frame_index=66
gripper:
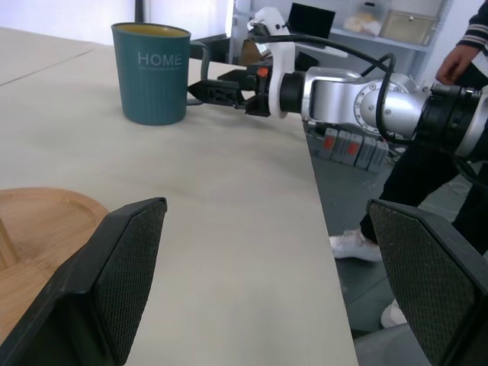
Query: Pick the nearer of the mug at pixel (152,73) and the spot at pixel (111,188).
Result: The spot at pixel (111,188).
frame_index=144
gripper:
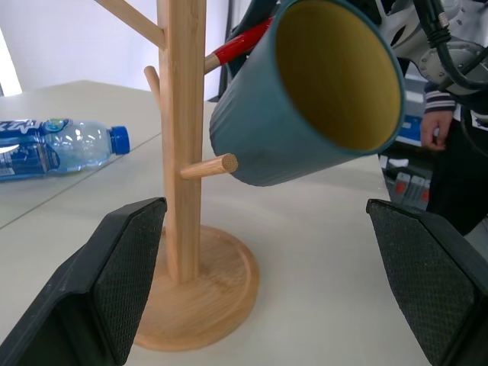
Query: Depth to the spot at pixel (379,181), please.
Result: ~48.5 cm.
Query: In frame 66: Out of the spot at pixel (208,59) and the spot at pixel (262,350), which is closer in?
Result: The spot at pixel (262,350).
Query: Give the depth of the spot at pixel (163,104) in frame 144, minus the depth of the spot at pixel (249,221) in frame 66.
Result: -6.9 cm.
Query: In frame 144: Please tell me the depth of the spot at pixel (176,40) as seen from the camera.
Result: ~15.9 cm.
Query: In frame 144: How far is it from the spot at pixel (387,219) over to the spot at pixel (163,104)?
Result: ~13.8 cm.
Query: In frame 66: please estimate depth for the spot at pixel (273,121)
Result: ~42.5 cm.
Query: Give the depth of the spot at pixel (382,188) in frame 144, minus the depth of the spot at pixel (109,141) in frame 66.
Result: 14.7 cm.
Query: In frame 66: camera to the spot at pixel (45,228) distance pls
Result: ~19.4 cm.
